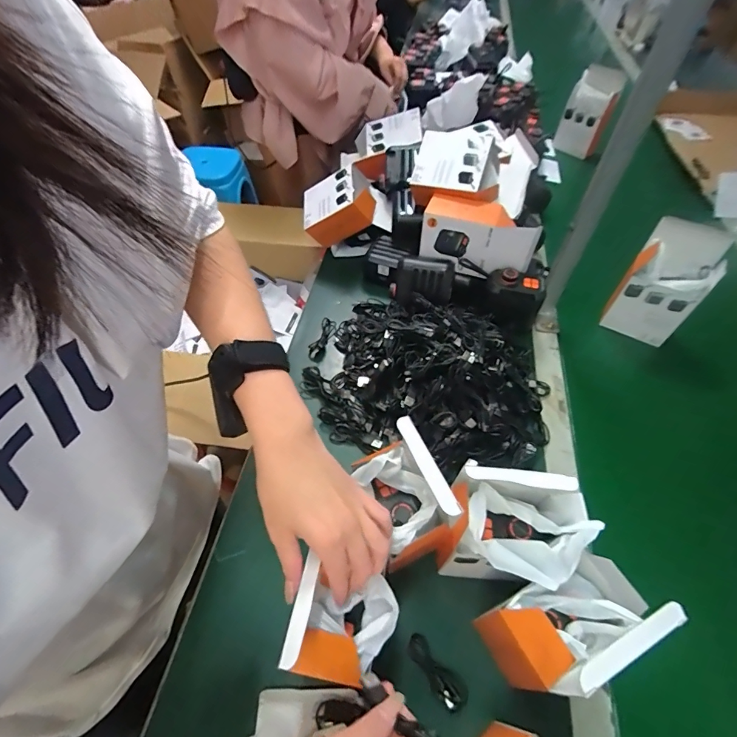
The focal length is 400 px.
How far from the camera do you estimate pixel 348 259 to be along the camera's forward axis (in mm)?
794

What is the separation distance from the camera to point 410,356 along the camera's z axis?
56.4cm

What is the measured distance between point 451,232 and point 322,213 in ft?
0.792

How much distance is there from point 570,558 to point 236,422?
30.1 centimetres

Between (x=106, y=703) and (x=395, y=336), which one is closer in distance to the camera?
(x=106, y=703)

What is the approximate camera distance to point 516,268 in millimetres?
635

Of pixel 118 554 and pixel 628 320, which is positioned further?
pixel 628 320

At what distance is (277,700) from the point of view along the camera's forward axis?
1.260ft

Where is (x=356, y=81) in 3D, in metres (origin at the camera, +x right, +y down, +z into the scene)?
(-0.027, -0.643, 0.899)

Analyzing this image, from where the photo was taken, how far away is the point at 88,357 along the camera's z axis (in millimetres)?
223

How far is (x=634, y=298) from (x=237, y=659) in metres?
0.736

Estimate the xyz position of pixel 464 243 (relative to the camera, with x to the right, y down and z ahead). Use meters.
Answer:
(0.152, -0.198, 0.636)

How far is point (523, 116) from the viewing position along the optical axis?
102.2cm

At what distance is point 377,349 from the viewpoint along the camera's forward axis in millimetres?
597

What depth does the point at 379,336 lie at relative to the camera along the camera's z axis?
59.7 centimetres

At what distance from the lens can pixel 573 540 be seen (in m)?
0.335

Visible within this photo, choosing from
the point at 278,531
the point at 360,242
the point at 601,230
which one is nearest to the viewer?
the point at 278,531

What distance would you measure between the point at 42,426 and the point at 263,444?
129 millimetres

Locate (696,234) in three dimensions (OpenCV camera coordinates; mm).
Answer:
(480, -196, 587)

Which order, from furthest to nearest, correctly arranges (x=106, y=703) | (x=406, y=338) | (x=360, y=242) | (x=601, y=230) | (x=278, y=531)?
1. (x=601, y=230)
2. (x=360, y=242)
3. (x=406, y=338)
4. (x=106, y=703)
5. (x=278, y=531)

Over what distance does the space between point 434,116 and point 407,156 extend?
25.5 centimetres

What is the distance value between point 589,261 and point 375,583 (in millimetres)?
1335

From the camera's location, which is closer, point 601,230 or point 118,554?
point 118,554
